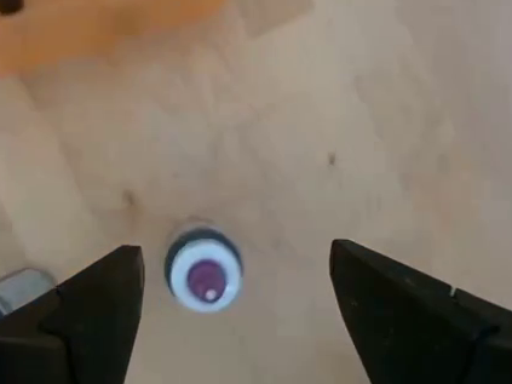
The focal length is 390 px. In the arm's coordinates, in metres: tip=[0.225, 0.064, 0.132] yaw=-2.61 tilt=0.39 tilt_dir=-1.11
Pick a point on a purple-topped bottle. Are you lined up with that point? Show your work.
Purple-topped bottle: pixel (205, 271)
Spot straight below the gripper: (212, 222)
Error right in the image ≈ -0.008 m
Error up in the image ≈ -0.012 m
Image right, in the arm's axes = (cos(yaw), sin(yaw)) = (cos(-2.61), sin(-2.61)) = (-0.862, -0.507)
Image up, in the arm's axes = (-sin(yaw), cos(yaw)) = (0.507, -0.862)
Move = error right * image right + error up * image up = -0.008 * (-0.862, -0.507) + (-0.012) * (0.507, -0.862) = (0.001, 0.014) m
New position = tip + move = (0.225, 0.064) + (0.001, 0.014) = (0.226, 0.078) m
Length of the move = sqrt(0.001^2 + 0.014^2) = 0.014 m
Lined up (within 0.02 m)? 0.014 < 0.02, so yes
